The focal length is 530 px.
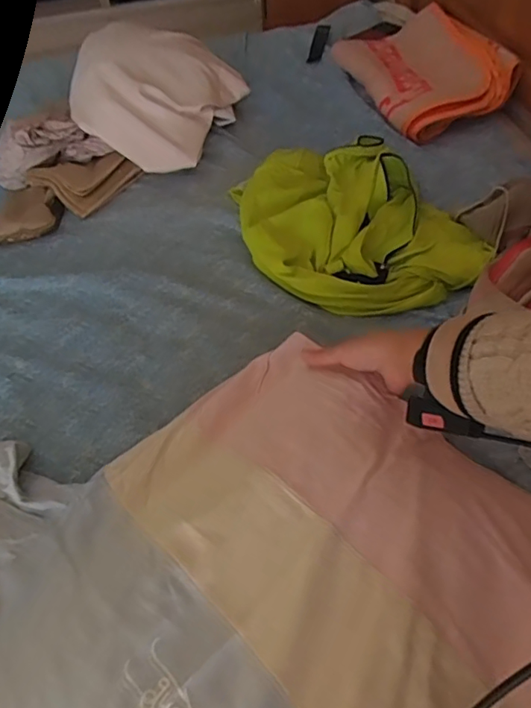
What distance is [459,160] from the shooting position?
0.917 metres

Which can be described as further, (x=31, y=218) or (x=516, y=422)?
(x=31, y=218)

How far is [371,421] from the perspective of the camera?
56.9cm

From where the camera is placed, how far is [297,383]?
2.021 feet

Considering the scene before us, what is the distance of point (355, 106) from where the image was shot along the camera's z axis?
1.073 m

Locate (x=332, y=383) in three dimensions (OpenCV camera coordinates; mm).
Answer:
(76, 33, 601)

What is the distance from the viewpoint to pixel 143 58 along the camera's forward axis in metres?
0.951

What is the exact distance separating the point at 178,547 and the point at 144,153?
70.7cm

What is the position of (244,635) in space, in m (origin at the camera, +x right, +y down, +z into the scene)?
(-0.017, 0.237, 0.445)

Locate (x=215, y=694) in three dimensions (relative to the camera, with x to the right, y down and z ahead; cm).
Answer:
(-3.9, 27.1, 42.0)

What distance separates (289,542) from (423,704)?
0.162 metres

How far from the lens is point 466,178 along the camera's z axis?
0.893 m

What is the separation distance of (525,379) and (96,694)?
0.409 m

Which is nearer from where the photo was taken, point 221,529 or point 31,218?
point 221,529

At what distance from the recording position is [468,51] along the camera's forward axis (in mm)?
1022

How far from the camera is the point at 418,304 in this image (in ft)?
2.420

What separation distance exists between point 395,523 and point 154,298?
1.541 ft

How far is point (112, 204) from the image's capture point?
933 mm

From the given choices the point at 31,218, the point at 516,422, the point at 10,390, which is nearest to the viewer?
the point at 516,422

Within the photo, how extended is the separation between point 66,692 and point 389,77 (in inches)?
43.59

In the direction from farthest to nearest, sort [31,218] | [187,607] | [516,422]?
[31,218], [187,607], [516,422]

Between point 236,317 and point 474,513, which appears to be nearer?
point 474,513

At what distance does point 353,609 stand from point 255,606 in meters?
0.084
